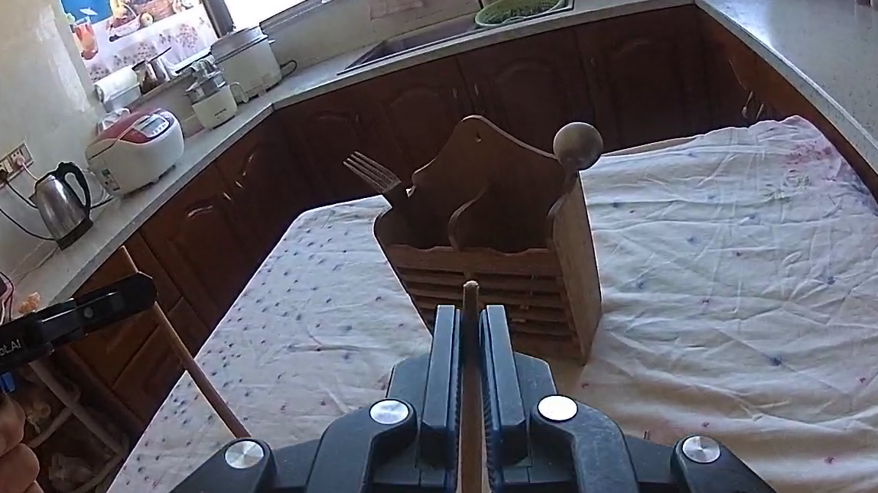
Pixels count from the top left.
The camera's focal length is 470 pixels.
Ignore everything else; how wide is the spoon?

35 mm.

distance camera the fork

373 mm.

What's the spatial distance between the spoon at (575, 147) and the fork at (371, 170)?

161 mm.

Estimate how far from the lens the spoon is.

320 mm.

